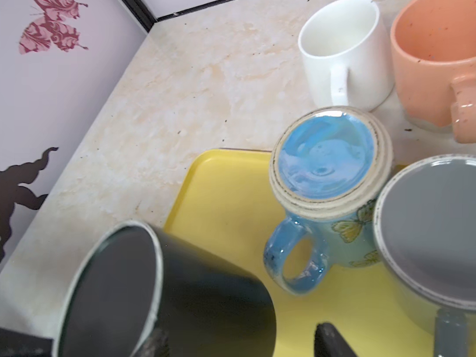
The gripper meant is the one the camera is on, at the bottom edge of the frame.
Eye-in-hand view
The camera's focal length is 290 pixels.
Query: Must the jaws be moved left so they line up with the peach speckled mug located at (461, 30)? Reply YES or NO.
Result: NO
Query: From the tips of the fingers, how far forward along the approach axis is the blue mug located at (330, 170)? (Unit: millimeters) Just the number.
Result: 110
Query: I'd like to know the vertical offset, gripper frame, from my fingers' line to the plain white mug located at (359, 61). (Unit: millimeters) Just the number. Use signs: + is down.
Result: -50
